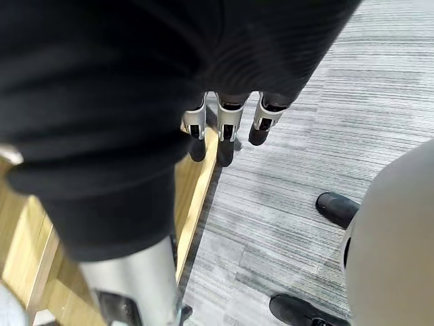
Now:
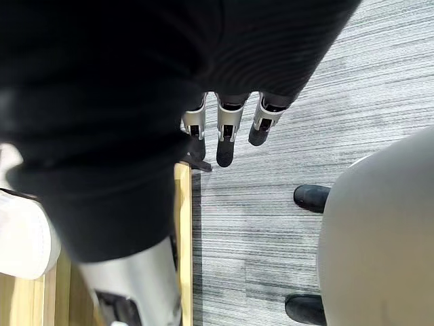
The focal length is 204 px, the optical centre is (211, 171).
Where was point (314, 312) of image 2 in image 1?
[298, 316]
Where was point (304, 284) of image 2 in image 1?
[296, 287]
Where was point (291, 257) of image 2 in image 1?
[292, 257]
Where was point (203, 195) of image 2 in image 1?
[223, 172]
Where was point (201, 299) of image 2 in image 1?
[191, 266]
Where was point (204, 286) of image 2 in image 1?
[197, 257]
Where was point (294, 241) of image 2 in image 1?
[301, 244]
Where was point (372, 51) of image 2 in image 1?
out of view
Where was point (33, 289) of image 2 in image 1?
hidden
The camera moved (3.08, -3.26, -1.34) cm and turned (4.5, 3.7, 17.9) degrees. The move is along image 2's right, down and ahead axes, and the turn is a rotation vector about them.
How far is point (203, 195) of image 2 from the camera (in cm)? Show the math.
Same point in image 1: (223, 172)
Lens distortion: small
Corrected for the turn = (223, 172) rotated by (-4.5, -3.7, -17.9) degrees = (212, 186)
Disparity in x = 212 − 203 = 9 px, too small to triangulate
Depth by eye ≈ 66.6 cm
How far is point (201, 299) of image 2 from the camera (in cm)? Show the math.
Same point in image 1: (191, 266)
Lens distortion: small
Corrected for the turn = (191, 266) rotated by (-4.5, -3.7, -17.9) degrees = (211, 290)
Disparity in x = 211 − 201 = 10 px
Pixels from centre = 211 − 211 = 0 px
Depth = (focal length × move right − pixels from centre × move ahead) ÷ disparity = (204 × 3.08 − 0 × (-1.34)) ÷ 10 = (628.32 − 0) ÷ 10 = 628.32 ÷ 10 = 62.8 cm
